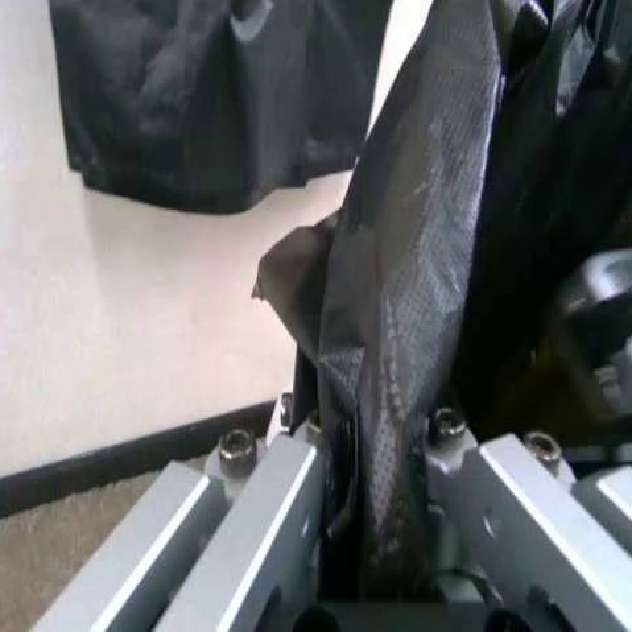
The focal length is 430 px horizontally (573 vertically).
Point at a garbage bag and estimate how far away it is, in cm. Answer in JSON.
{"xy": [202, 104], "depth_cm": 28.8}
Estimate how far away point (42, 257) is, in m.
0.39
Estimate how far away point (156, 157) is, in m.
0.30
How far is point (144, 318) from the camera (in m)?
0.47
